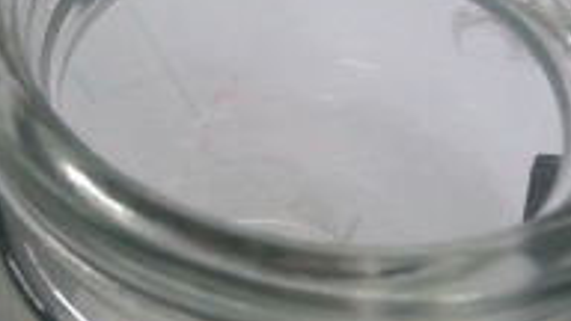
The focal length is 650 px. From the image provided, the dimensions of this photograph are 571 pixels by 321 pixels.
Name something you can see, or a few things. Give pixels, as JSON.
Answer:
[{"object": "clear glass jar", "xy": [337, 164]}]

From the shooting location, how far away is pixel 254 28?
285mm

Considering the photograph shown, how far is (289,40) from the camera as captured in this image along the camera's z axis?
279 millimetres

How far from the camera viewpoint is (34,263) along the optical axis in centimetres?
7.4

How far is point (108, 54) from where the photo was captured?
10.67 inches
